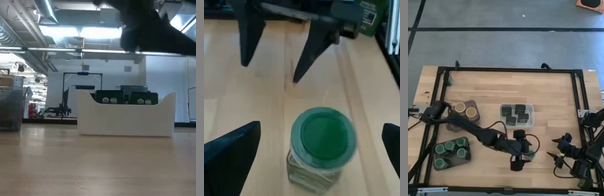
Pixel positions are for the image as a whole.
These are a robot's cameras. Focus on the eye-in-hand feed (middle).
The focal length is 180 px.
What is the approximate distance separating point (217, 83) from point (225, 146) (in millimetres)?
233

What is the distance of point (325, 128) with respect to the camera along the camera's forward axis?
12.4 centimetres

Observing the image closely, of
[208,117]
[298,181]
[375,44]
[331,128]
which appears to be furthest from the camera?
[375,44]

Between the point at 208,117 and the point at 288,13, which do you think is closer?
the point at 288,13

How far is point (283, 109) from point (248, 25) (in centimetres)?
12.1

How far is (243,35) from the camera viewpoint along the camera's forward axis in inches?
9.11

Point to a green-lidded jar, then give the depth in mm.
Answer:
(323, 142), 118 mm

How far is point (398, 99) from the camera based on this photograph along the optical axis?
276 millimetres

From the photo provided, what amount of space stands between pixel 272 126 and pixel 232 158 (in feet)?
0.540

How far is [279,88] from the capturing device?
277 millimetres

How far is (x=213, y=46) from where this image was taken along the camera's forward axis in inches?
12.83

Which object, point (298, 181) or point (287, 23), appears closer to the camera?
point (298, 181)

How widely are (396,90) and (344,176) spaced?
171 mm

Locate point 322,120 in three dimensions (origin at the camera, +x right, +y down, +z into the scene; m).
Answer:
(0.015, 0.016, 0.127)

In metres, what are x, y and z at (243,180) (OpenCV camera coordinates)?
(-0.029, 0.040, 0.086)

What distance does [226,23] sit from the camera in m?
0.369

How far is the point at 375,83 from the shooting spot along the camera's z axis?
0.294 metres

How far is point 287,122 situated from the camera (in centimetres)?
24.3
